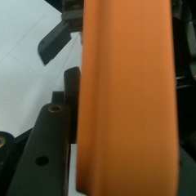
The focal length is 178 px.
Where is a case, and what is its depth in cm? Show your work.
Pixel: (126, 97)
Edge pixels: (79, 97), (175, 97)
Apparent size = 175 - 79 = 96 px
Physical size ≈ 2.9 cm
Distance = focal length · physical size / apparent size = 178 · 2.9 / 96 = 5.4 cm
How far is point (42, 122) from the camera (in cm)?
7.5
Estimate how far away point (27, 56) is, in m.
0.312
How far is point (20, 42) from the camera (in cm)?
32.1
